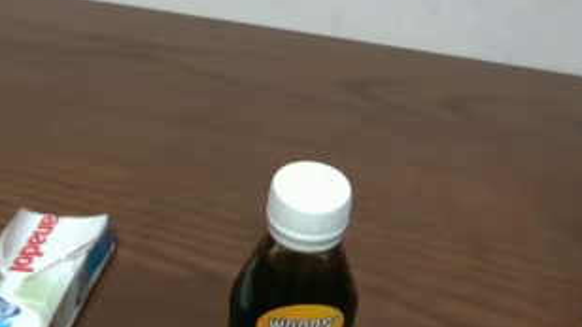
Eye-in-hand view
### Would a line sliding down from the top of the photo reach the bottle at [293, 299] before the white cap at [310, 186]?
no

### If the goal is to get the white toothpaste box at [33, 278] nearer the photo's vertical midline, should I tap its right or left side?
left

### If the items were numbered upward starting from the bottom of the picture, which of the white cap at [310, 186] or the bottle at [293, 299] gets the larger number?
the white cap

